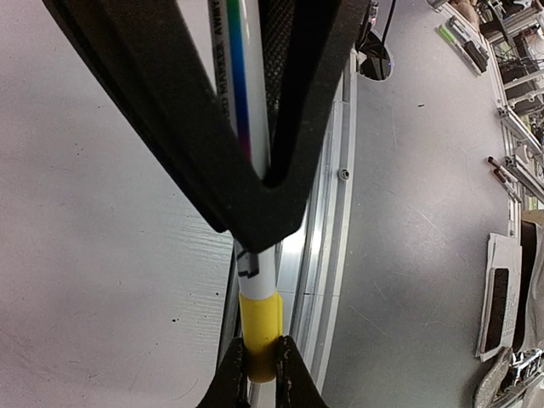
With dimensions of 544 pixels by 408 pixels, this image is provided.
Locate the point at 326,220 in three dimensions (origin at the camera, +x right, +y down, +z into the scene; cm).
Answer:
(6.1, 2.1, 27.9)

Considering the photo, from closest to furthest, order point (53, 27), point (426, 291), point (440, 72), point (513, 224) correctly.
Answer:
1. point (53, 27)
2. point (426, 291)
3. point (440, 72)
4. point (513, 224)

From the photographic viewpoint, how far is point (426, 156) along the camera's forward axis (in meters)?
0.357

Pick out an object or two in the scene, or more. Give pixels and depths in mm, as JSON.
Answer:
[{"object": "yellow cap", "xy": [259, 326], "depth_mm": 80}, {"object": "aluminium rail", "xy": [327, 256], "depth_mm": 274}]

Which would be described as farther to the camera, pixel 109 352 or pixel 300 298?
pixel 300 298

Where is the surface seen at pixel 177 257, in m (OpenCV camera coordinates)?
(-0.074, 0.050, 0.236)

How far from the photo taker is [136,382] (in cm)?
20.5

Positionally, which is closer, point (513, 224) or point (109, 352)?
point (109, 352)

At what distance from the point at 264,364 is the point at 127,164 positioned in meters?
0.206

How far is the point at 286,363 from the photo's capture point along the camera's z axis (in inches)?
2.89

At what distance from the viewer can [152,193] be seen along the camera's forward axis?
23.5 cm

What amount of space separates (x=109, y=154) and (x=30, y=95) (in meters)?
0.109

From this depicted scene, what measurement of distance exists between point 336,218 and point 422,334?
213mm

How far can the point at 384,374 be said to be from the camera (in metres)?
0.286

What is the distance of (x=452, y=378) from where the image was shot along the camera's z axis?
13.20 inches

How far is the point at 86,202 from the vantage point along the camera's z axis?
214 mm

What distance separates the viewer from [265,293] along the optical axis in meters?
0.076

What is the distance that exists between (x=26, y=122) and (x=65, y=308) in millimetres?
171
